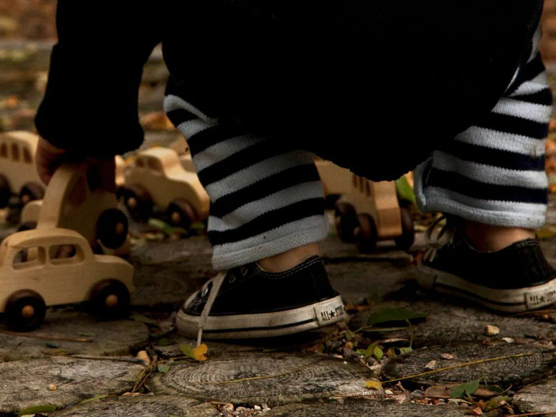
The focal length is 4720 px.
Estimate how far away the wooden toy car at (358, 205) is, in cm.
432.1
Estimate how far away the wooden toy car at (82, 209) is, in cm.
428.5
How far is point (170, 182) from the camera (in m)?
4.510
